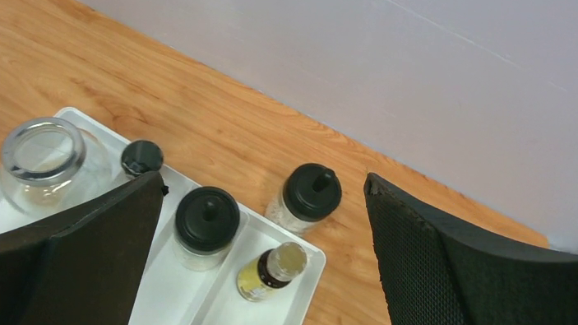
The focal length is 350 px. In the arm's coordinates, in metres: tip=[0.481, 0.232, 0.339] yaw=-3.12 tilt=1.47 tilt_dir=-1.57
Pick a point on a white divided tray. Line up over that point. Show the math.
White divided tray: at (188, 302)
Spot straight below the gripper: (199, 302)
Error right in the image ~ -0.012 m
Error up in the image ~ 0.000 m
Image right, in the arm's axes = (cos(yaw), sin(yaw)) = (cos(-3.12), sin(-3.12)) = (-1.000, -0.022)
Image up, in the arm's axes = (-sin(yaw), cos(yaw)) = (0.022, -1.000)
Move = error right * image right + error up * image up = -0.012 * (-1.000, -0.022) + 0.000 * (0.022, -1.000) = (0.012, 0.000) m
Goal = tip + move = (0.481, 0.232) + (0.012, 0.000) = (0.493, 0.232) m
Distance to move = sqrt(0.012**2 + 0.000**2) = 0.012 m
Lined up before moving (within 0.02 m)? 0.012 < 0.02, so yes
